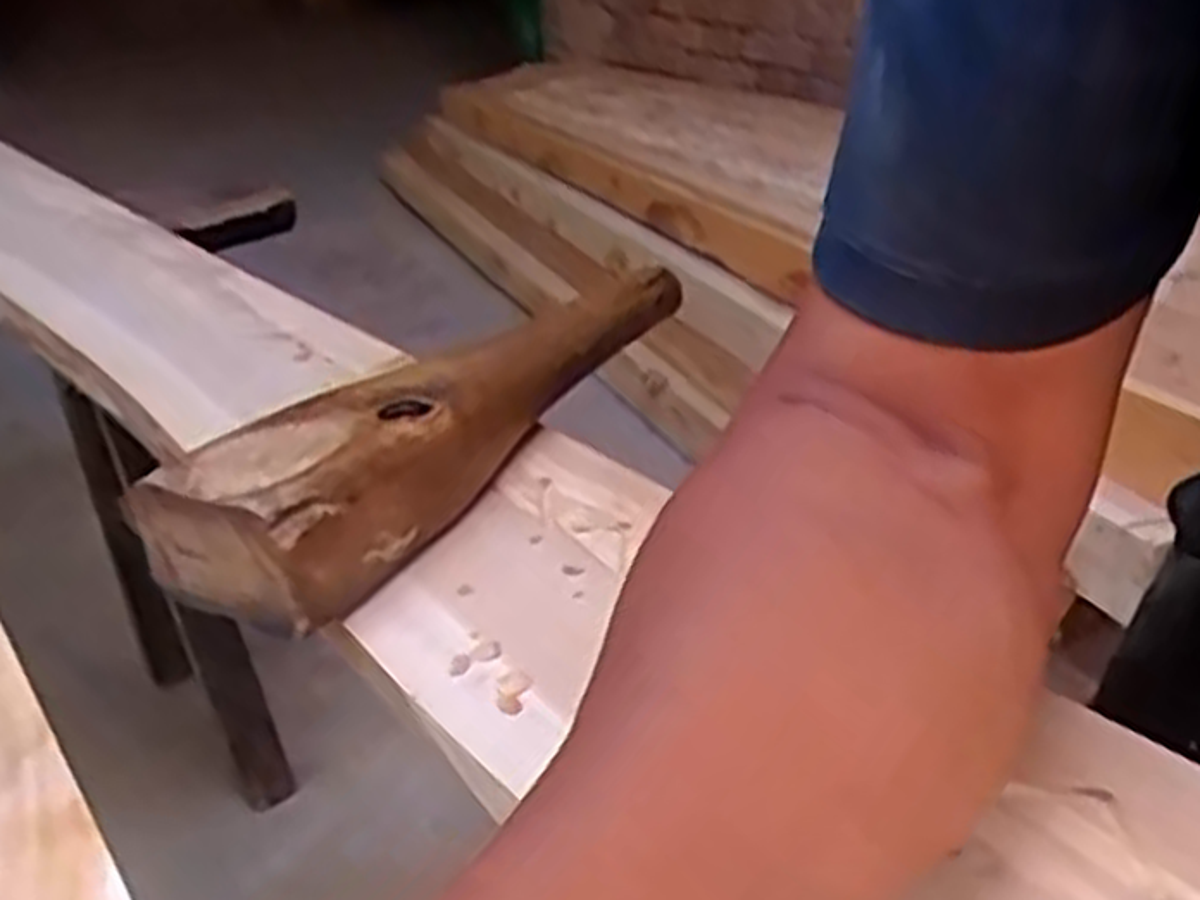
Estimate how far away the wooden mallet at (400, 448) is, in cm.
48.4
